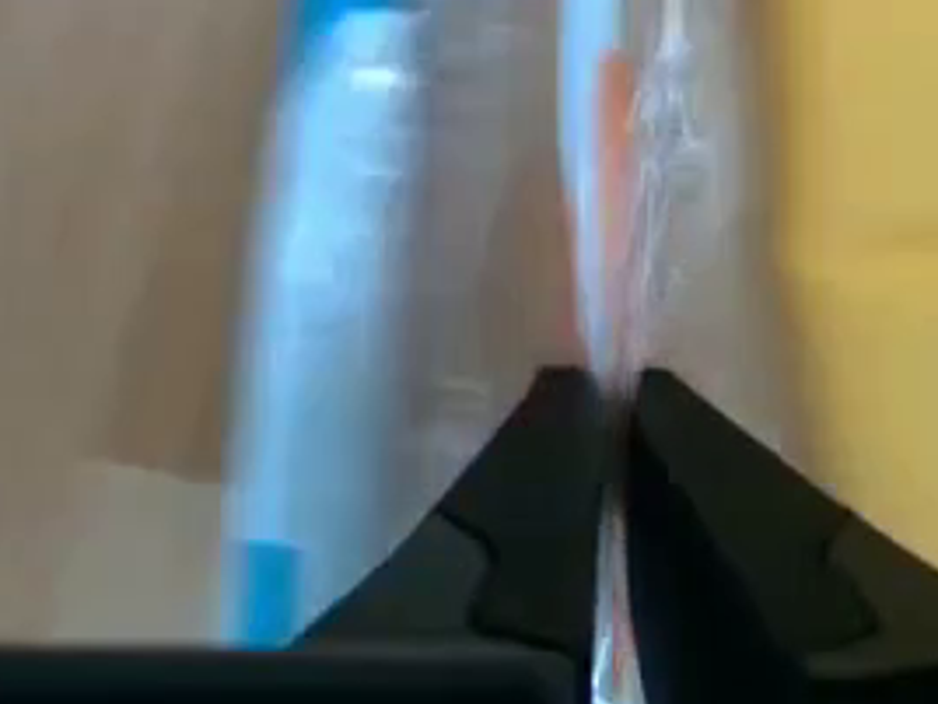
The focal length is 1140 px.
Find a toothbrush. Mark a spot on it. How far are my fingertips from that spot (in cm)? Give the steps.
Where the fingertips would meet: at (609, 417), depth ≈ 10.9 cm
Toothbrush: at (327, 334), depth ≈ 10.5 cm
Ahead = object depth - fingertip depth = 10.5 - 10.9 = -0.4 cm
Right of the fingertips ≈ -2.6 cm
Down from the fingertips ≈ -0.8 cm
Straight-line distance = √(ahead² + right² + down²) = √((-0.4)² + (-2.6)² + (-0.8)²) = 2.7 cm
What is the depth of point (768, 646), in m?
0.061
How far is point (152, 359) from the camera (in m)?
0.109
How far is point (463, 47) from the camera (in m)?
0.112
